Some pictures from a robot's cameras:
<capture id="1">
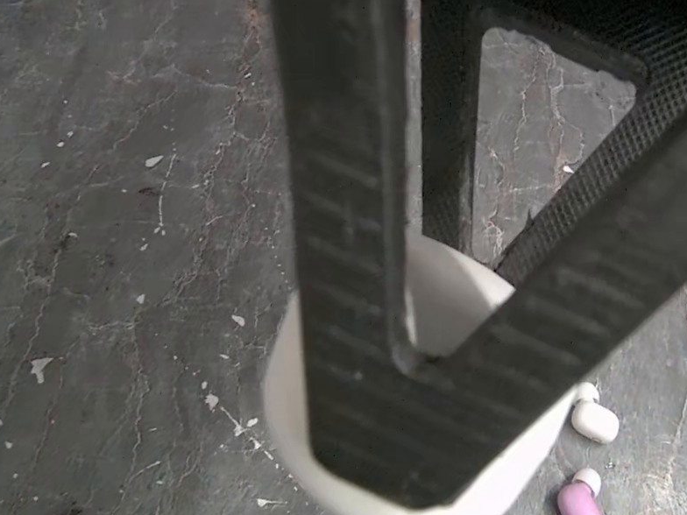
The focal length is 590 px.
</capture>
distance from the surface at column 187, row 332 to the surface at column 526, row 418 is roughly ten inches
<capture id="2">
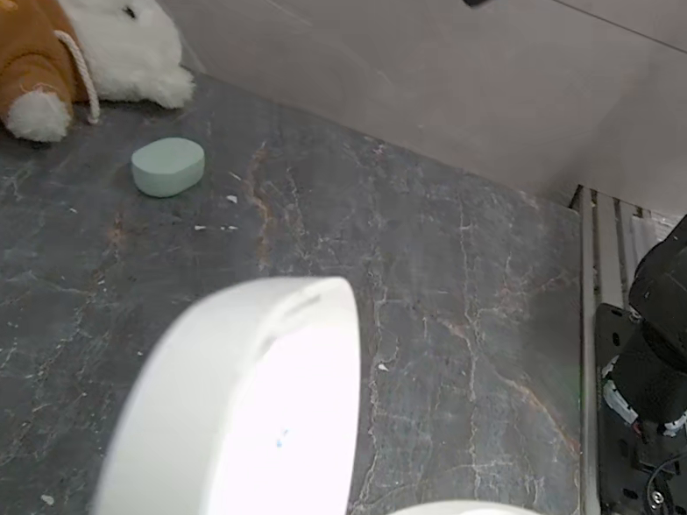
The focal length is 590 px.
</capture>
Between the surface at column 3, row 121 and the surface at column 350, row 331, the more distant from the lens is the surface at column 3, row 121.
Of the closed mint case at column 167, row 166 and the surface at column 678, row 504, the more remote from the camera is the closed mint case at column 167, row 166.
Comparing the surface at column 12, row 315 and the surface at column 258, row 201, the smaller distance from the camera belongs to the surface at column 12, row 315.
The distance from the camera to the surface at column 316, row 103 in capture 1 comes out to two inches.
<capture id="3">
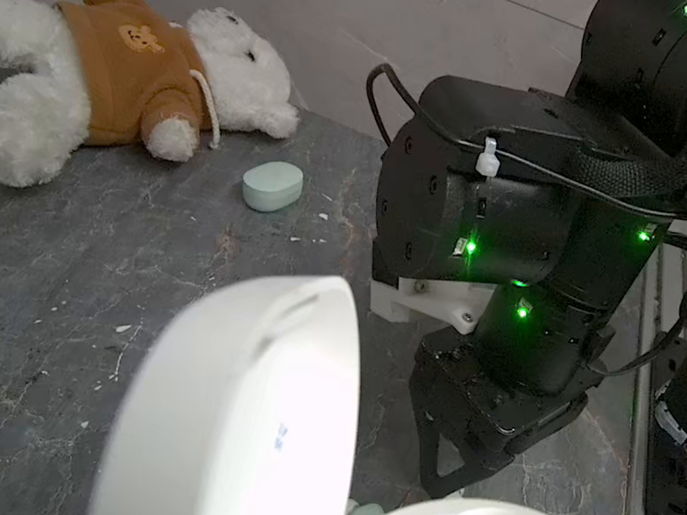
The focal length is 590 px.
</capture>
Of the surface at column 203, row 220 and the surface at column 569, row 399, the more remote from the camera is the surface at column 203, row 220.
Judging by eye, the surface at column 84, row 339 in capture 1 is twelve inches from the camera.
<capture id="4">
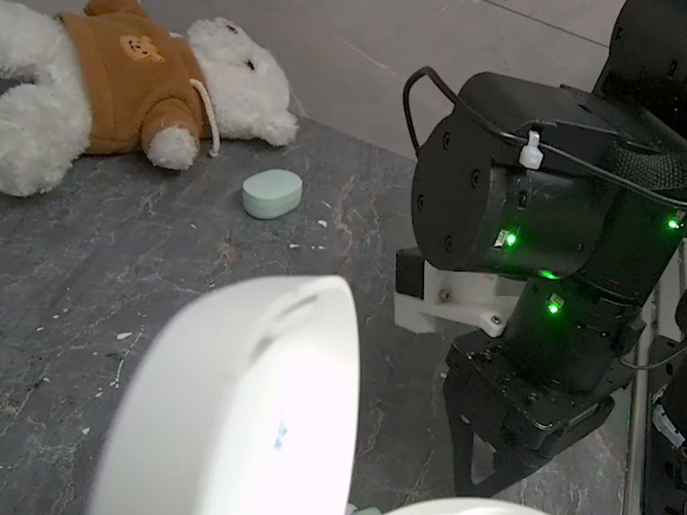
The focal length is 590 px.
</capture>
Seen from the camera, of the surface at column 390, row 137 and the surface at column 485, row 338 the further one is the surface at column 390, row 137.
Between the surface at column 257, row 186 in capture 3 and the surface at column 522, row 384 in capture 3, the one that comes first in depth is the surface at column 522, row 384 in capture 3.
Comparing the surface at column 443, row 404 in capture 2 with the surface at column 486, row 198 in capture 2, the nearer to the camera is the surface at column 443, row 404 in capture 2.
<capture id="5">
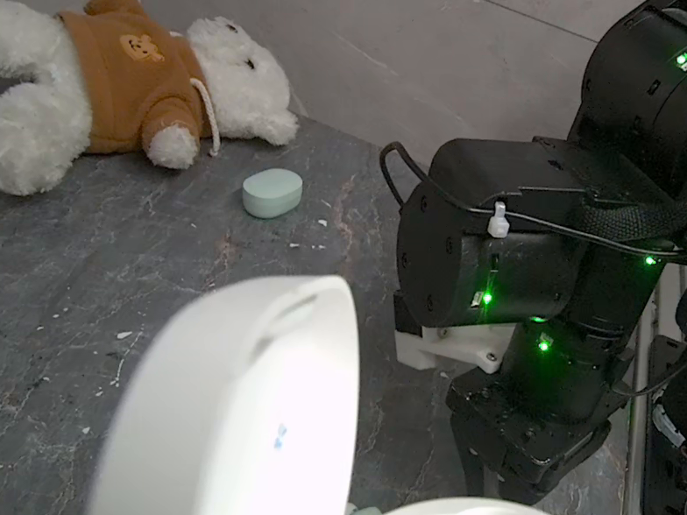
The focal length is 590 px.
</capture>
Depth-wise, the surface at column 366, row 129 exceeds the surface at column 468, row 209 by twenty-four inches.
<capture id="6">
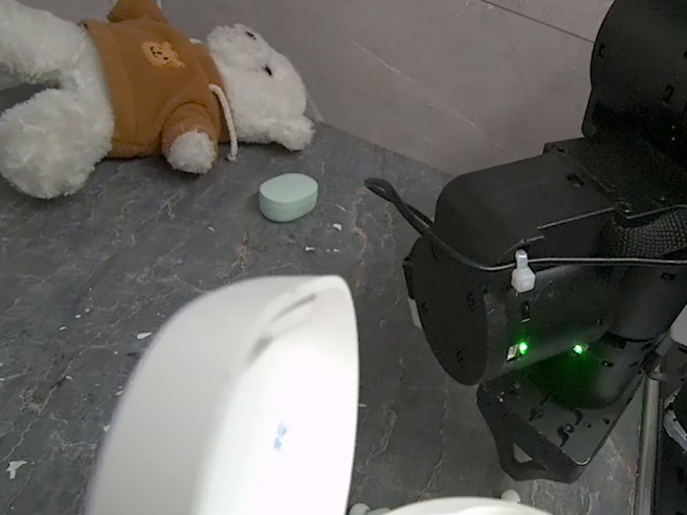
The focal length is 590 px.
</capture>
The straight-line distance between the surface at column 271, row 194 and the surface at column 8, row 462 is eleven inches.
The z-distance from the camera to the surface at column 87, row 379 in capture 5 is seventeen inches.
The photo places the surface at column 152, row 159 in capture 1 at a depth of fourteen inches.
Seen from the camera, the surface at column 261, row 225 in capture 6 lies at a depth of twenty-three inches.
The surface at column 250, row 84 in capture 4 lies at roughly twenty-six inches from the camera.
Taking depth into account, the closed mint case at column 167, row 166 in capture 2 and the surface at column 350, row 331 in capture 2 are eighteen inches apart.
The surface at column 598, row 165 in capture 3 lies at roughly eight inches from the camera.
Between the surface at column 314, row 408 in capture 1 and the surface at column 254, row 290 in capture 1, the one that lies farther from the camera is the surface at column 254, row 290 in capture 1.
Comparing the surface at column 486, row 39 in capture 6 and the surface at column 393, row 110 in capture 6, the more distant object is the surface at column 393, row 110 in capture 6.
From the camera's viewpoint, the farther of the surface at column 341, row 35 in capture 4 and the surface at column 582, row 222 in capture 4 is the surface at column 341, row 35 in capture 4.
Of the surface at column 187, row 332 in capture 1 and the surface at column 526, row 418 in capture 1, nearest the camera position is the surface at column 526, row 418 in capture 1.
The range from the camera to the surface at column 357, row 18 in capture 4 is twenty-nine inches.
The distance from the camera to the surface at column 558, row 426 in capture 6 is eleven inches.
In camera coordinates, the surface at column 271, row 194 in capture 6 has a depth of twenty-three inches.
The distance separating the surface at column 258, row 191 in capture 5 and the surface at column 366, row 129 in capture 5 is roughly eleven inches.
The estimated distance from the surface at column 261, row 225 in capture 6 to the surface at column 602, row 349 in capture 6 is fifteen inches.
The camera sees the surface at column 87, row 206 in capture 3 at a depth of twenty-two inches.
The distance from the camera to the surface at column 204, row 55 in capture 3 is twenty-five inches.
